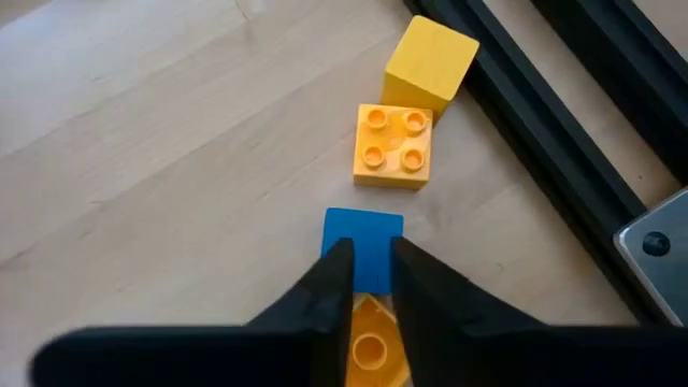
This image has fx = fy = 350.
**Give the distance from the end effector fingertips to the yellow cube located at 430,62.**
8.5 centimeters

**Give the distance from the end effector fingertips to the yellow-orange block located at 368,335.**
4.3 centimeters

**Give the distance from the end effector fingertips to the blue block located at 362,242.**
1.9 centimeters

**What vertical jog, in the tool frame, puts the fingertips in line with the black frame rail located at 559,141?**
up 2.5 centimeters

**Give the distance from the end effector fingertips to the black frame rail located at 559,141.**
10.0 centimeters

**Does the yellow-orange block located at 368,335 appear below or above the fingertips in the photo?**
below

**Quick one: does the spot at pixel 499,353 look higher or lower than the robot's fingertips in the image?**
lower

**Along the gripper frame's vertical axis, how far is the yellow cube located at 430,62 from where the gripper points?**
up 5.6 centimeters

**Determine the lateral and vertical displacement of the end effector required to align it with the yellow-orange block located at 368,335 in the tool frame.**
left 0.2 centimeters, down 4.1 centimeters

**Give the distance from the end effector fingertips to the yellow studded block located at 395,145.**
5.6 centimeters

